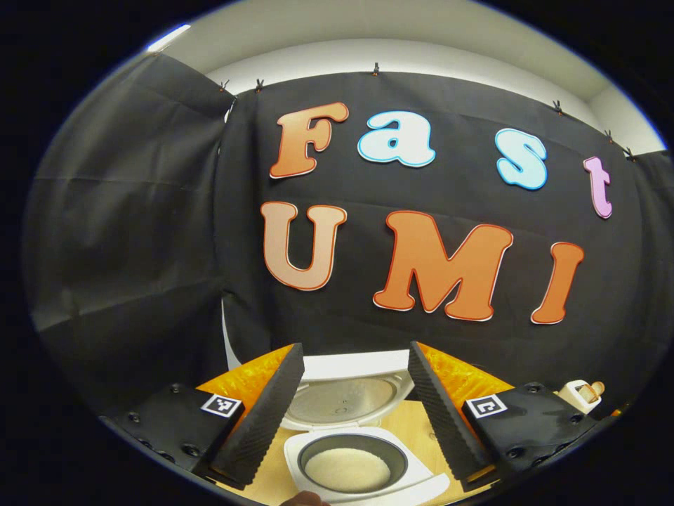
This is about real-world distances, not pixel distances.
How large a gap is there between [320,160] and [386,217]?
0.289m

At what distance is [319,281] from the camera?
63.0cm

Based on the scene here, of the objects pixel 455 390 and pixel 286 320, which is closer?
pixel 455 390

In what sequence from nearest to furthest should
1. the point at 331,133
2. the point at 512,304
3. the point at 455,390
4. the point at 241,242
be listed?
the point at 455,390 → the point at 512,304 → the point at 331,133 → the point at 241,242

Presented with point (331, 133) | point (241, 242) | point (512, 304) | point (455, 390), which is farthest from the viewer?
point (241, 242)

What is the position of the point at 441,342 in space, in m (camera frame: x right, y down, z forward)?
(0.288, 0.286, 0.531)

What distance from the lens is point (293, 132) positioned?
2.179 ft

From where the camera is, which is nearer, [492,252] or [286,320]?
[492,252]

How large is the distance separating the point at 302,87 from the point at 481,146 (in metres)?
0.733

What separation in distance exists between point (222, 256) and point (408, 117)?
0.846 metres

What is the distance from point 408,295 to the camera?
552 millimetres

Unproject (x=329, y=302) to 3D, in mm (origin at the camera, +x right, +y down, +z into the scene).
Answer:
(-22, 160, 627)

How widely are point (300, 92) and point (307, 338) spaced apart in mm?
1041

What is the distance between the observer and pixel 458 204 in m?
0.515

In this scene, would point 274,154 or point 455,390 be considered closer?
point 455,390

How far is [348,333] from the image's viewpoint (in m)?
0.612

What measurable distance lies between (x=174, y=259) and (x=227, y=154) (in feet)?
1.669

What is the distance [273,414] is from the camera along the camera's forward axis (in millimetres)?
79

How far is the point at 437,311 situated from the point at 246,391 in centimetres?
55.9

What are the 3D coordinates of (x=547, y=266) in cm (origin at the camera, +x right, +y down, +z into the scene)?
(60.0, 4.4, 43.1)

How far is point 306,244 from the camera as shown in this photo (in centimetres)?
64.1

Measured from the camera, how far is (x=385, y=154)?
0.572 meters

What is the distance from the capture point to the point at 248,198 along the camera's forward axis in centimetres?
75.5
